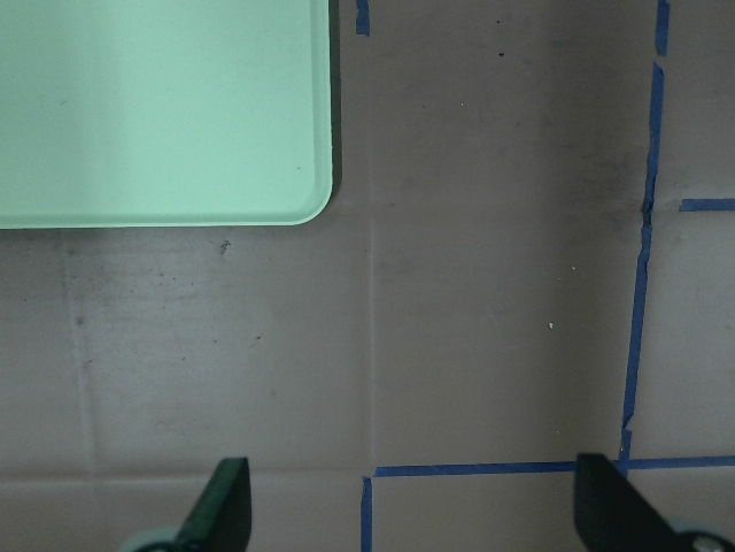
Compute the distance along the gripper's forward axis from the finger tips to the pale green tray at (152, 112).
It's 26.6 centimetres.
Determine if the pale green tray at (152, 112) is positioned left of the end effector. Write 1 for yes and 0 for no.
1
